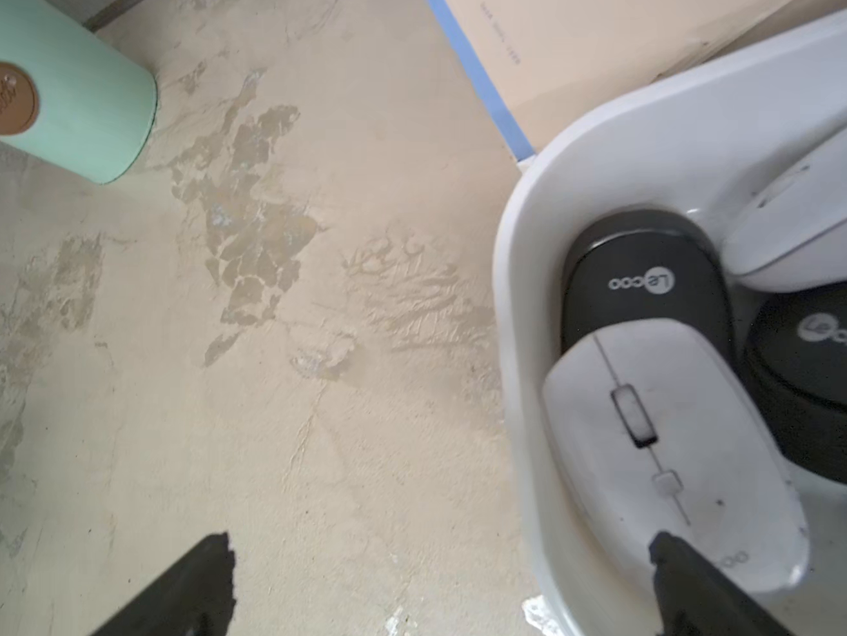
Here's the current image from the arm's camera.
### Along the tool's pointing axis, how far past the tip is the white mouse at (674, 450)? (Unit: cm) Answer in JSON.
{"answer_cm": 3.5}

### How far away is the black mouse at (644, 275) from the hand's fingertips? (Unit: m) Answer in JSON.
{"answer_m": 0.115}

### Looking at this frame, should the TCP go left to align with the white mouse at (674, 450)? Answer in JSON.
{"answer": false}

